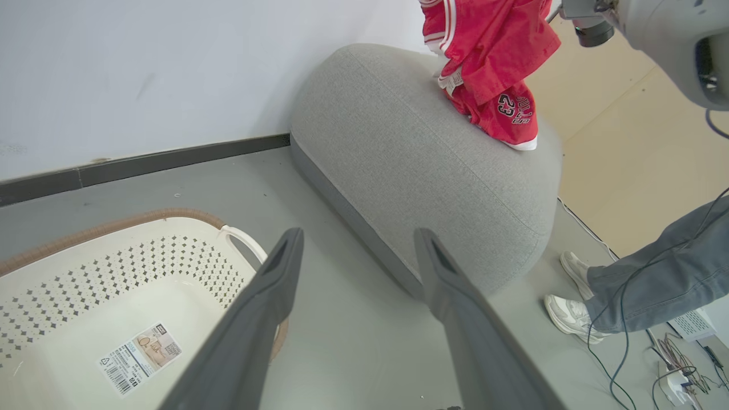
> Find the depth of pixel (572, 185). Measure in inches. Reply in plain English.
The distance between the lens and pixel (572, 185) is 67.9 inches.
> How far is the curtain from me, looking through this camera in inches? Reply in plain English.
I can't find the curtain in this picture.
> At which pixel can you see the large grey fabric-upholstered seat, and how far away, in inches?
(410, 171), 18.8 inches
> How far is pixel (109, 151) from where the picture was taken in inches? Reply in plain English.
The depth of pixel (109, 151) is 16.3 inches.
> At which pixel can you see the soft bright red fabric clothing, and how far away, in inches?
(496, 50), 16.0 inches
